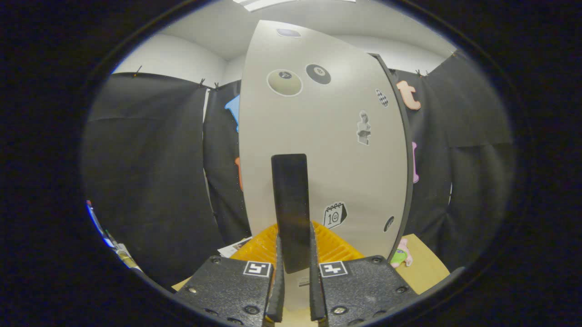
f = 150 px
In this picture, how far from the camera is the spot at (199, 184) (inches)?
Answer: About 35.1 inches.
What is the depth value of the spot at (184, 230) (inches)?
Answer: Maybe 26.9 inches.
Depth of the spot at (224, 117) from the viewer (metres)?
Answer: That's 0.915 metres.
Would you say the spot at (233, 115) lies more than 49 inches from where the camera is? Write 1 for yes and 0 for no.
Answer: 0
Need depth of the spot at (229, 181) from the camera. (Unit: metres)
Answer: Maybe 0.920 metres.
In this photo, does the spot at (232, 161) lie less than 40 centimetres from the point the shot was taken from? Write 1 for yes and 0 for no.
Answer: 0
